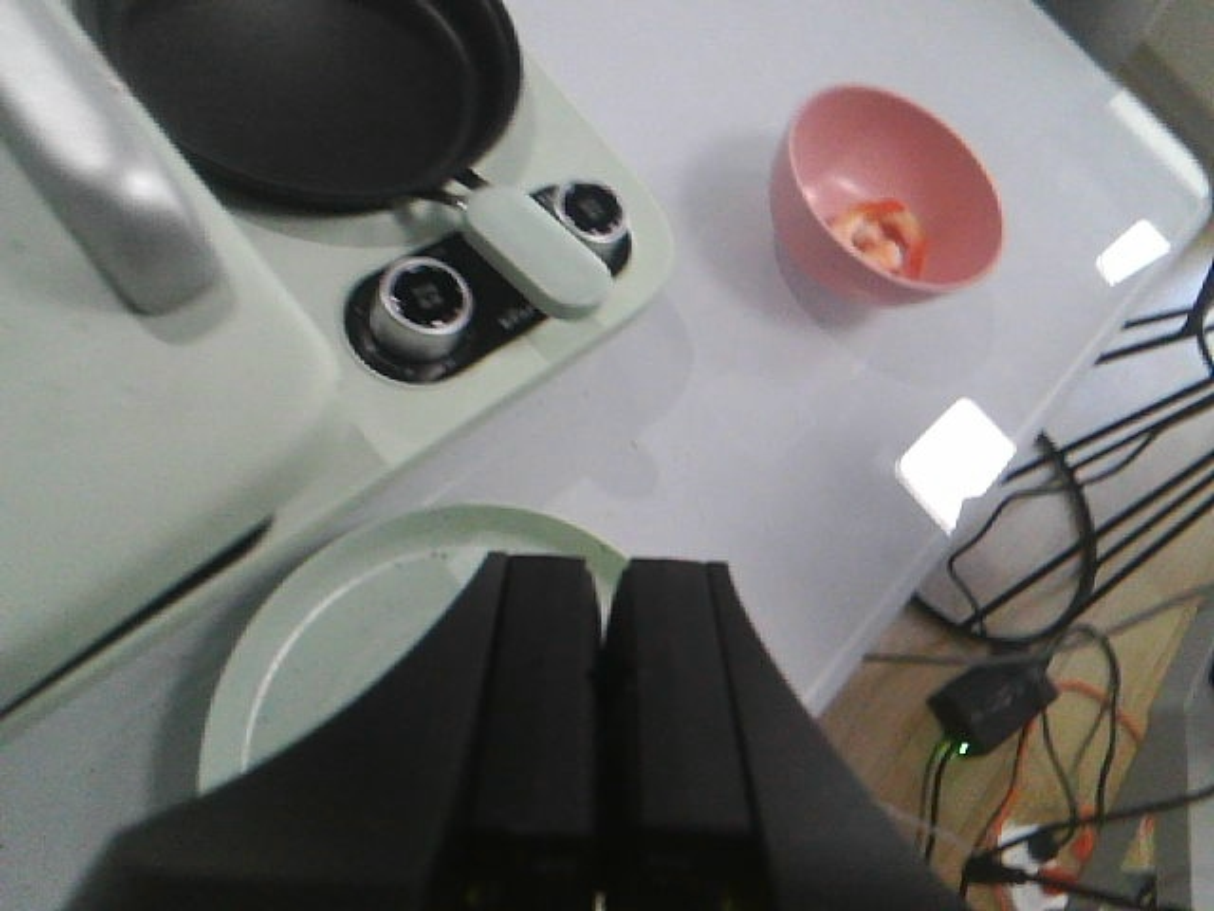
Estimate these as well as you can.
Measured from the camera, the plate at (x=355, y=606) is 347 millimetres away.
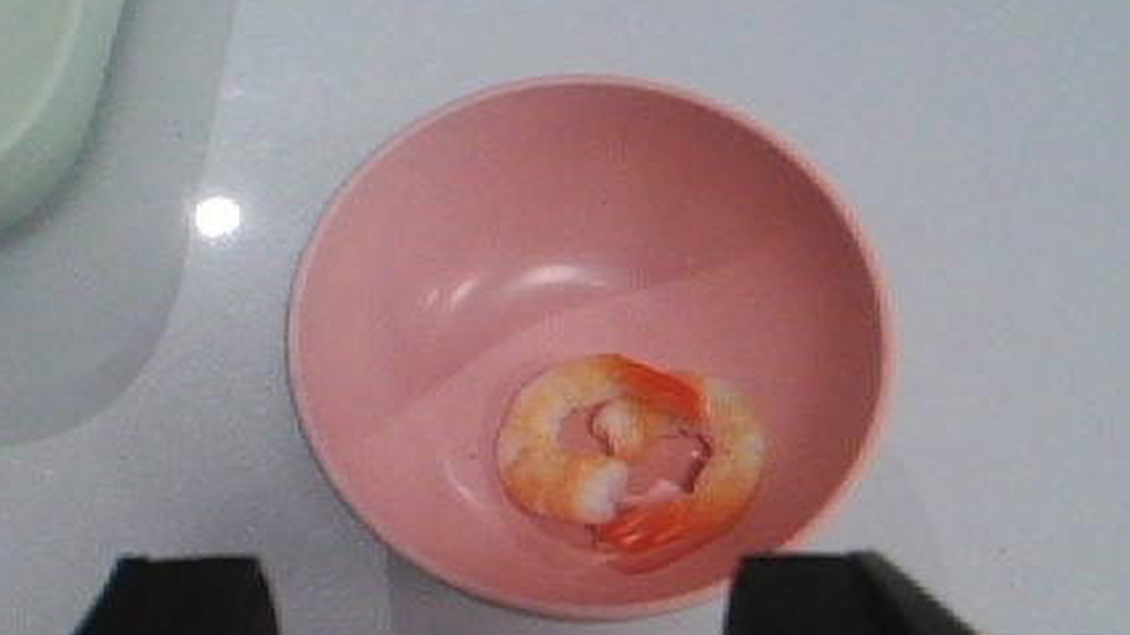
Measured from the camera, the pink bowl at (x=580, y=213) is 341 millimetres away.
